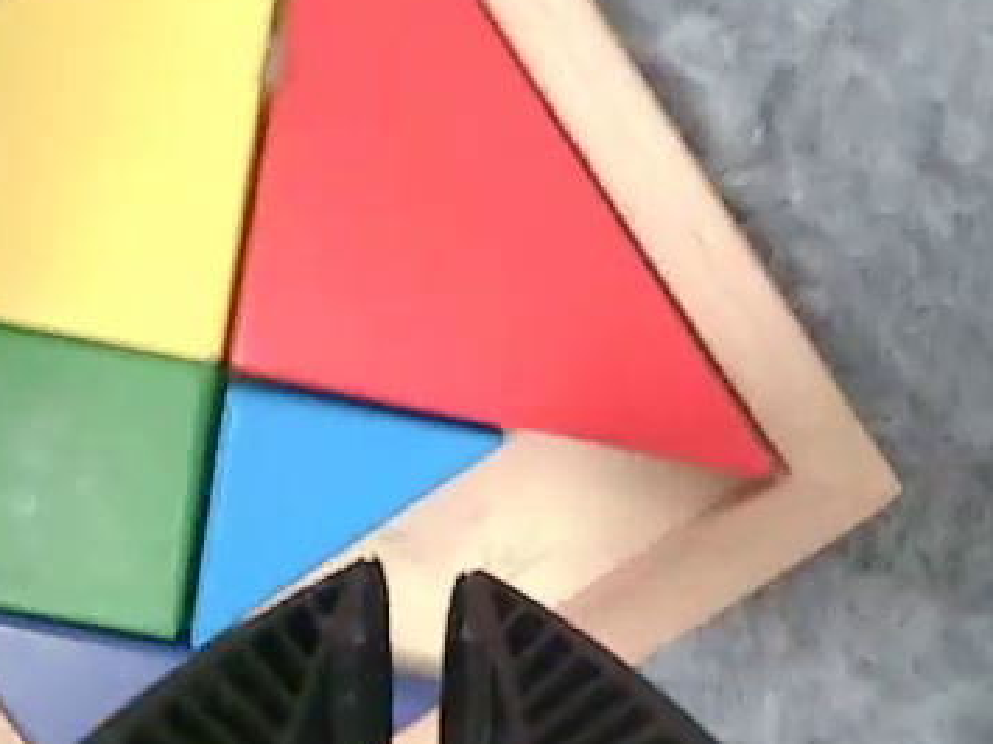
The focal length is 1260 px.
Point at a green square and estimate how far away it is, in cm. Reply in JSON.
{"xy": [60, 474], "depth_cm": 15.8}
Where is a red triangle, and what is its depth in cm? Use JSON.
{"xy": [432, 211], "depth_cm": 15.2}
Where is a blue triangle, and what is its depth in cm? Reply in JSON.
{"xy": [320, 504], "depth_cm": 15.9}
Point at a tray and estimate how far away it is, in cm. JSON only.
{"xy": [583, 102], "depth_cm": 15.0}
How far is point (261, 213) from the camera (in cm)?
15.2
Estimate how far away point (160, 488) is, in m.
0.158
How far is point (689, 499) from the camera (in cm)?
16.4
